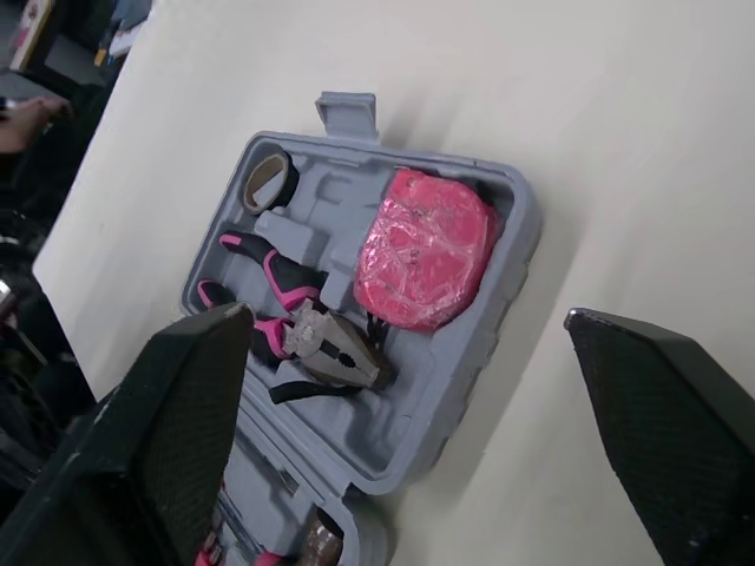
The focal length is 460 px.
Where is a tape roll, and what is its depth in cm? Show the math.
Pixel: (276, 164)
Edges: (252, 213), (290, 157)
Span in the image = sqrt((290 - 252)^2 + (213 - 157)^2) = 68 px
Actual span: about 3.8 cm
Distance = focal length * actual span / span in the image = 460 * 3.8 / 68 = 25.7 cm
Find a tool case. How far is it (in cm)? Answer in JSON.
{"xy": [328, 453], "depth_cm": 17.3}
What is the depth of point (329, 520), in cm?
16.7
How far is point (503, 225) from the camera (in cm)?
15.5
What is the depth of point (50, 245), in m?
0.589
